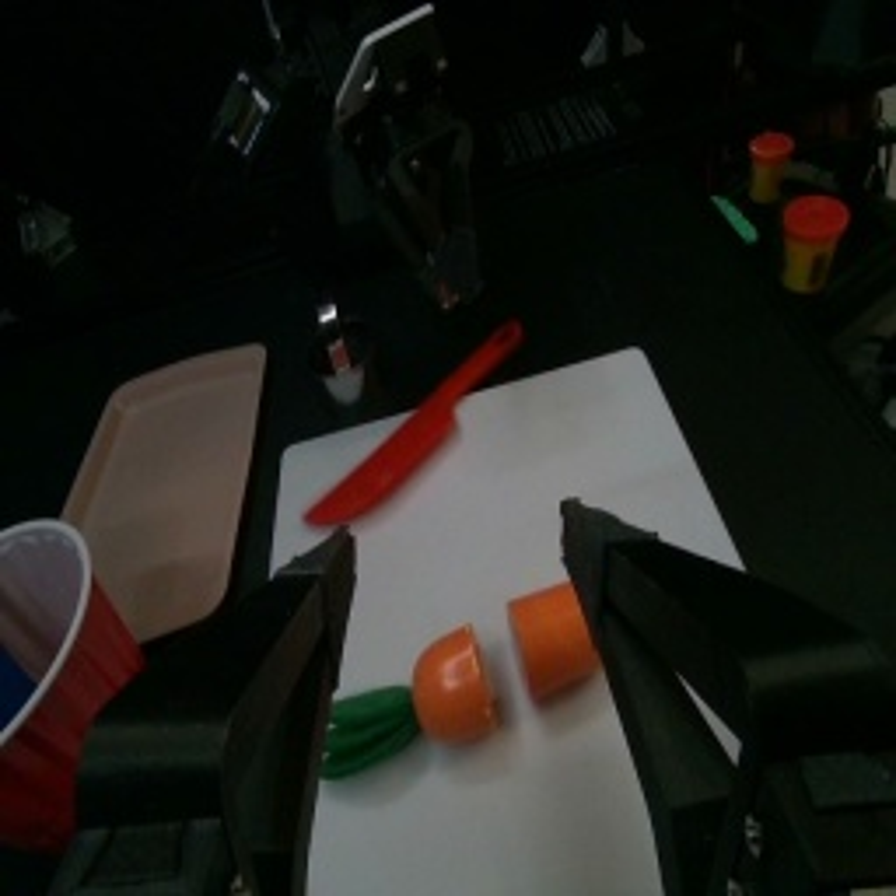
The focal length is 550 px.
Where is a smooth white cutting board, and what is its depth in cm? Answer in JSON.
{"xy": [666, 456], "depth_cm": 34.0}
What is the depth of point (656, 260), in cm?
45.2
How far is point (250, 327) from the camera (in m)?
0.508
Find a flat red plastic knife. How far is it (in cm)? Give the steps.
Pixel: (414, 428)
Edges: (324, 528), (521, 339)
Size in pixels = √((521 − 324)² + (528 − 339)²) = 273 px
Physical size ≈ 18.4 cm
Distance from the camera = focal length × physical size ÷ size in pixels = 550 × 18.4 ÷ 273 = 37.1 cm
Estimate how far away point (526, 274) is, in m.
0.473
